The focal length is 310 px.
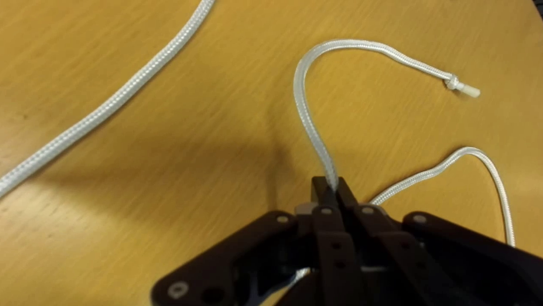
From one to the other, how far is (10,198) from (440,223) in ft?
0.598

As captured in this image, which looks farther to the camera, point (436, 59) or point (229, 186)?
point (436, 59)

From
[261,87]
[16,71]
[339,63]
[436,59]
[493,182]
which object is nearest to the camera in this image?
[16,71]

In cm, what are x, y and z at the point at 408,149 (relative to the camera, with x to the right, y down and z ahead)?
(10.9, -0.3, 25.1)

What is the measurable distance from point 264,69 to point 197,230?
106mm

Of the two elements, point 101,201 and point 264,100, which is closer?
point 101,201

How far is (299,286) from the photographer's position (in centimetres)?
9.0

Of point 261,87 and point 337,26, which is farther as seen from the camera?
point 337,26

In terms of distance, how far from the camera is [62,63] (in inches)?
6.06

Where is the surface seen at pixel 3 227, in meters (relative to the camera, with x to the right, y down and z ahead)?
(-0.119, 0.033, 0.140)

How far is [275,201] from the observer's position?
19.6 cm

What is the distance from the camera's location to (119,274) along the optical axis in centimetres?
15.7

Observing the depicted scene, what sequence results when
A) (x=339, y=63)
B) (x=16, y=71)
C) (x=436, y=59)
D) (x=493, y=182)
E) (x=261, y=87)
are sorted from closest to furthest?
1. (x=16, y=71)
2. (x=261, y=87)
3. (x=339, y=63)
4. (x=436, y=59)
5. (x=493, y=182)

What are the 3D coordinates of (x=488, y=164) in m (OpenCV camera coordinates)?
(0.203, 0.011, 0.292)

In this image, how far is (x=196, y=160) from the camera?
6.99 inches

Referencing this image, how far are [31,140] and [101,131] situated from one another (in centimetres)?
2.9

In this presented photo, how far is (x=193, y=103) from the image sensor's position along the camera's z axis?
0.180 m

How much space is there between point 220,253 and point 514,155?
1.114 ft

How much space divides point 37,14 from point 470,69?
332mm

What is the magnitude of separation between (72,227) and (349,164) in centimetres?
17.0

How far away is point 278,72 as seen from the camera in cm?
20.5

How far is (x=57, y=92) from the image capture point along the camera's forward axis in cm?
15.2

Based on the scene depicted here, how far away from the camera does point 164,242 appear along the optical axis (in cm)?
16.7
